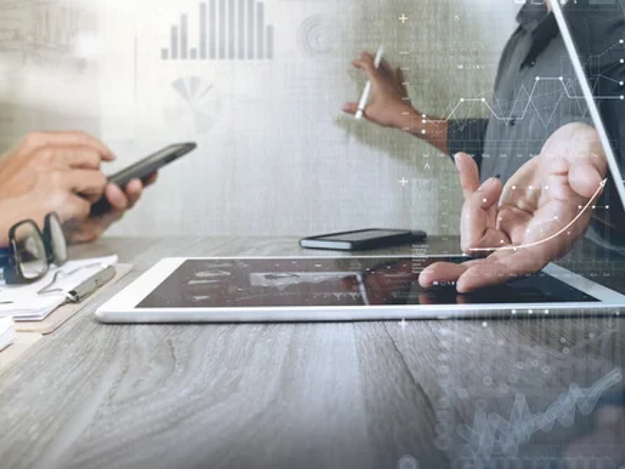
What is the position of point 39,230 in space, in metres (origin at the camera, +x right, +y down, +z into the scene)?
(-0.32, 0.00, 0.89)

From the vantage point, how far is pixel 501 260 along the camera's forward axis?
71 centimetres

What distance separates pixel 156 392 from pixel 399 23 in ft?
4.66

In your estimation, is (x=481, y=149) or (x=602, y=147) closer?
(x=602, y=147)

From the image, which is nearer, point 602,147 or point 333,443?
point 333,443

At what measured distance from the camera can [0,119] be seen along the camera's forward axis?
5.60 feet

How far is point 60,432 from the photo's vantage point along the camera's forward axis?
1.14 feet

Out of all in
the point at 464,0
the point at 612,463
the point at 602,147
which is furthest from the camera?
the point at 464,0

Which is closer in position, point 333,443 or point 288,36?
point 333,443

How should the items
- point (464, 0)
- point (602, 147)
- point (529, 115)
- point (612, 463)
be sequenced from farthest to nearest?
point (464, 0) → point (529, 115) → point (602, 147) → point (612, 463)

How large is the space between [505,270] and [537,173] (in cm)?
13

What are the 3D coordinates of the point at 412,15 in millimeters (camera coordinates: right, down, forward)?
(228, -500, 1669)

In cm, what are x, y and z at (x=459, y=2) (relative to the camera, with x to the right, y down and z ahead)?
(32, -50, 158)

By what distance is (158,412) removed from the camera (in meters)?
0.38

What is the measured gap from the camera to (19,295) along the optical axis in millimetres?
680

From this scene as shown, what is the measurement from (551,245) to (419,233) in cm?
50

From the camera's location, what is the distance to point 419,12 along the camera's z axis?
1662mm

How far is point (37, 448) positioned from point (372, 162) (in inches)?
56.0

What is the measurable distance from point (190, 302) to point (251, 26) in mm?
1177

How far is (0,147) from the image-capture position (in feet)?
5.63

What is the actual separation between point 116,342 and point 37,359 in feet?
0.20

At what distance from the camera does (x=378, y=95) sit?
1.72 metres

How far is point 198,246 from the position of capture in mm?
1160
